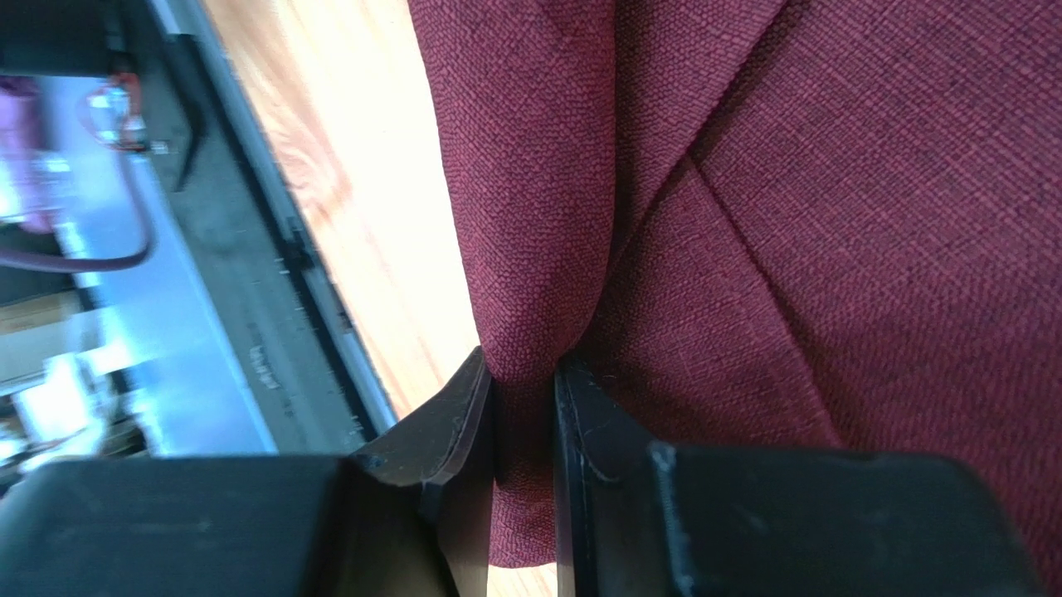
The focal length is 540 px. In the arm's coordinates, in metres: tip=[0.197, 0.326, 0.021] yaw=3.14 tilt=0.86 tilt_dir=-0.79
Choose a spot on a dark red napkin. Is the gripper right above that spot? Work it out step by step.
Dark red napkin: pixel (753, 172)
Going straight down, the gripper lands at: (547, 345)
Gap right in the picture ≈ 0.055 m
Gap up in the picture ≈ 0.052 m
Picture right, in the arm's axes = (cos(yaw), sin(yaw)) = (cos(3.14), sin(3.14)) = (-1.000, 0.002)
Picture up, in the arm's axes = (-sin(yaw), cos(yaw)) = (-0.002, -1.000)
Move = gap right · picture right + gap up · picture up = 0.055 · (-1.000, 0.002) + 0.052 · (-0.002, -1.000) = (-0.055, -0.052) m
Target = tip + move = (0.197, 0.326) + (-0.055, -0.052) = (0.142, 0.274) m
Length of the move = √((-0.055)² + (-0.052)²) = 0.076 m
Lined up (within 0.02 m)? 0.076 ≥ 0.02, so no
